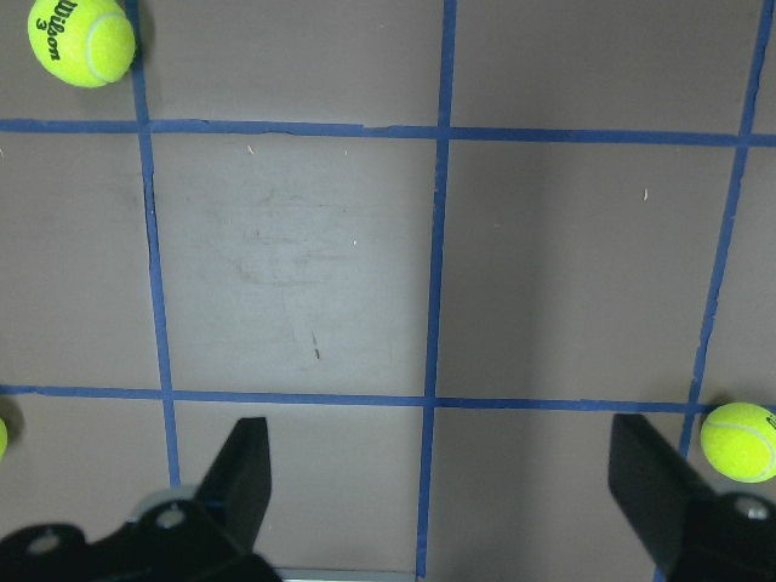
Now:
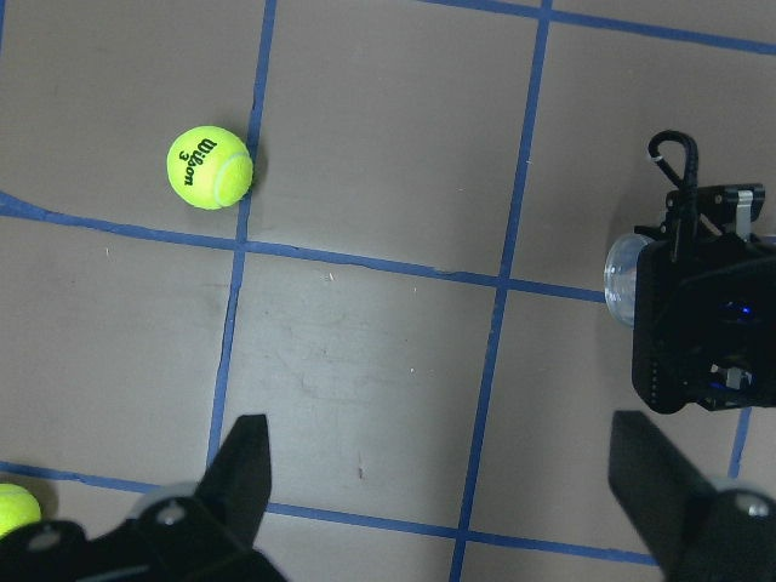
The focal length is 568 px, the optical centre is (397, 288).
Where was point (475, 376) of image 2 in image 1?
[424, 241]
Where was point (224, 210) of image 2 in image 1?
[113, 86]
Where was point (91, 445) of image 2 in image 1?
[39, 357]
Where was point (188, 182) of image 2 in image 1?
[55, 56]
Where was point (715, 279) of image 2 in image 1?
moved
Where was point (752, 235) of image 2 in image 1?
moved
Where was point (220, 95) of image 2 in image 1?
out of view
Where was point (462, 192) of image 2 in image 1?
[383, 29]
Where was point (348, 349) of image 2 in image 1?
[283, 228]
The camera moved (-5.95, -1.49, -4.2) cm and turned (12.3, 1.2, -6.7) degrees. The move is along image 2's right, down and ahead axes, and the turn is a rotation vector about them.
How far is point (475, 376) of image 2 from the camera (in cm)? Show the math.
Match in image 1: (424, 241)
Lens distortion: small
With the camera's turn undone = (424, 241) rotated by (-12.3, -1.2, 6.7) degrees = (410, 366)
Parallax in x = 410 − 475 = -65 px
Pixels from centre = 410 − 397 = 13 px
Depth = (focal length × move right − pixels from centre × move ahead) ÷ parallax = (568 × (-5.95) − 13 × (-4.2)) ÷ (-65) = (-3379.6 − (-54.6)) ÷ (-65) = -3325 ÷ (-65) = 51.2 cm
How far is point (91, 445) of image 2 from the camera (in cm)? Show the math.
Match in image 1: (39, 357)
Lens distortion: small
With the camera's turn undone = (39, 357) rotated by (-12.3, -1.2, 6.7) degrees = (-7, 441)
Parallax in x = -7 − 91 = -98 px
Pixels from centre = -7 − 397 = -404 px
Depth = (focal length × move right − pixels from centre × move ahead) ÷ parallax = (568 × (-5.95) − (-404) × (-4.2)) ÷ (-98) = (-3379.6 − 1696.8) ÷ (-98) = -5076.4 ÷ (-98) = 51.8 cm
